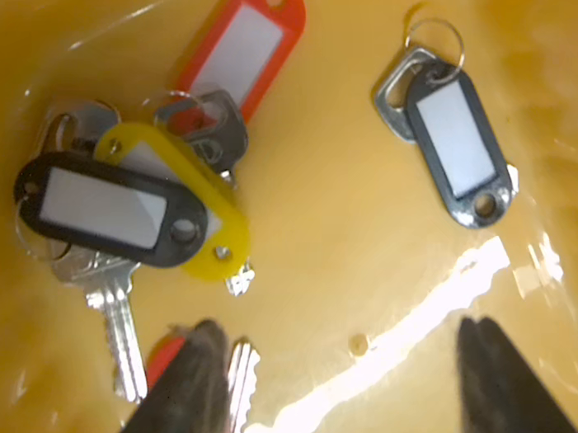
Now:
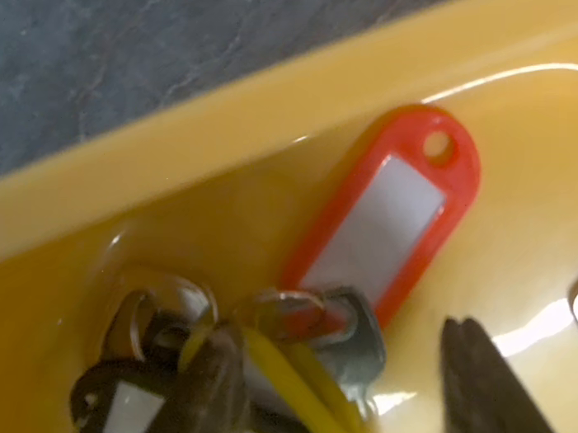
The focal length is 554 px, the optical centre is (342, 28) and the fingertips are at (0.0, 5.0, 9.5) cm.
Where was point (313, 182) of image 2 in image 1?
[189, 29]
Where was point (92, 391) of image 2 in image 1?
[30, 180]
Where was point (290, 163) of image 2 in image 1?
[171, 17]
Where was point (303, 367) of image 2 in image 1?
[187, 151]
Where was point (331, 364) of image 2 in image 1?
[208, 147]
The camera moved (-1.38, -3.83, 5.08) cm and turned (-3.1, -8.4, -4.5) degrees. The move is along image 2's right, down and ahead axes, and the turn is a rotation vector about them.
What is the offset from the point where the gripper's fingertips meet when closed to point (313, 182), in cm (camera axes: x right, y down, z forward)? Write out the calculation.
Same point in image 1: (189, 29)
Lens distortion: small
Without the rotation = (189, 29) rotated by (3.1, 8.4, 4.5) degrees = (275, -9)
Disparity in y = -9 - 182 = -191 px
Pixels from centre = -9 - 28 = -37 px
Depth = (focal length × move down - pixels from centre × move ahead) / disparity = (554 × (-3.83) - (-37) × 5.08) / (-191) = (-2121.82 - (-187.96)) / (-191) = -1933.86 / (-191) = 10.1 cm
Right of the camera ≈ -0.5 cm
Down from the camera ≈ 2.6 cm
From the fingertips = (right, down, depth) - fingertips = (-0.5, 2.6, 10.1) - (0.0, 5.0, 9.5) = (-0.5, -2.4, 0.6) cm
Between the fingers? no
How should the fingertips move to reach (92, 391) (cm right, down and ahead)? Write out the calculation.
Same point in image 1: (30, 180)
Lens distortion: small
Without the rotation = (30, 180) rotated by (3.1, 8.4, 4.5) degrees = (124, 119)
Disparity in y = 119 - 391 = -272 px
Pixels from centre = 119 - 28 = 91 px
Depth = (focal length × move down - pixels from centre × move ahead) / disparity = (554 × (-3.83) - 91 × 5.08) / (-272) = (-2121.82 - 462.28) / (-272) = -2584.1 / (-272) = 9.5 cm
Right of the camera ≈ -4.3 cm
Down from the camera ≈ 5.8 cm
From the fingertips = (right, down, depth) - fingertips = (-4.3, 5.8, 9.5) - (0.0, 5.0, 9.5) = (-4.3, 0.8, 0.0) cm
Between the fingers? maybe
